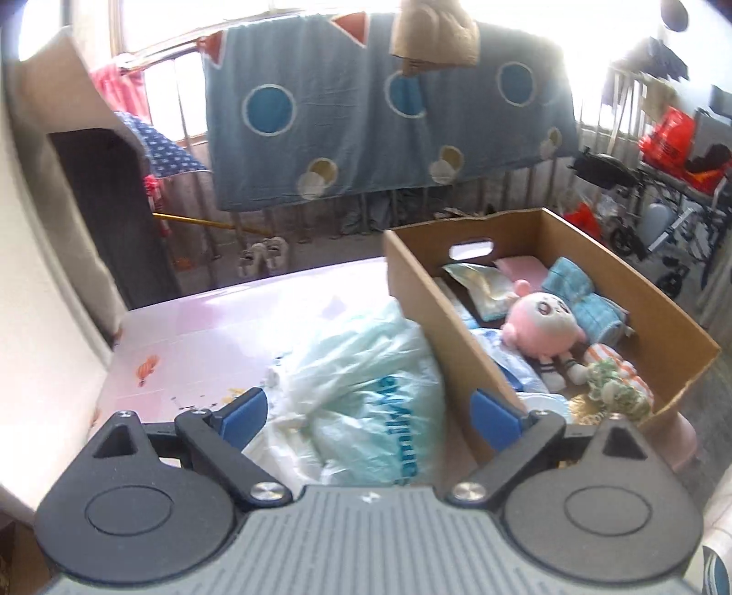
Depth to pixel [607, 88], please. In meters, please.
Approx. 1.279 m.
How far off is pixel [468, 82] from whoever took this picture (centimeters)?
Approx. 119.5 cm.
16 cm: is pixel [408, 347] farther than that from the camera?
Yes.
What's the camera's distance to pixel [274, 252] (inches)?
Approx. 55.3 in.
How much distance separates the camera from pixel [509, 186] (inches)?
Approx. 63.2 in.
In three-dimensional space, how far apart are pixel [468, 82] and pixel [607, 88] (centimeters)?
Approx. 97.1 cm.
